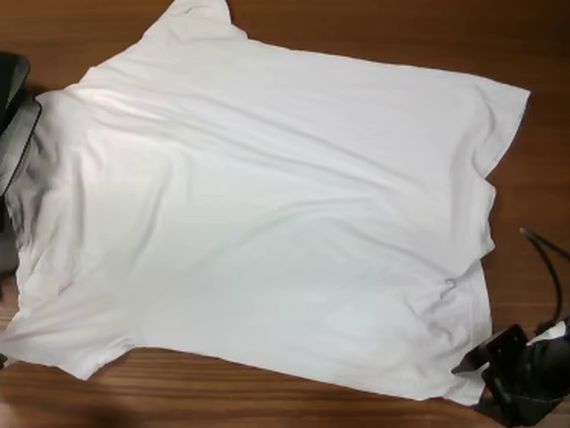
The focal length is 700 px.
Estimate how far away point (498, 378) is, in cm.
78.3
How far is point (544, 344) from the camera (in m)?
0.751
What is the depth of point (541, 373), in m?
0.743
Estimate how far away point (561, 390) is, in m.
0.735
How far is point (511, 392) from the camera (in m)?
0.777
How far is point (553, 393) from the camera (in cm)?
74.6
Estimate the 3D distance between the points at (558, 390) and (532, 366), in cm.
3.5
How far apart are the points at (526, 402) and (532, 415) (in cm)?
1.5
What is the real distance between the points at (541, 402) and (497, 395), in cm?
5.0
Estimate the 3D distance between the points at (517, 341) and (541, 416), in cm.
8.6
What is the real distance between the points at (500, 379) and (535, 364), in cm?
4.9
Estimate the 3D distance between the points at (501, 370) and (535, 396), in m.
0.043
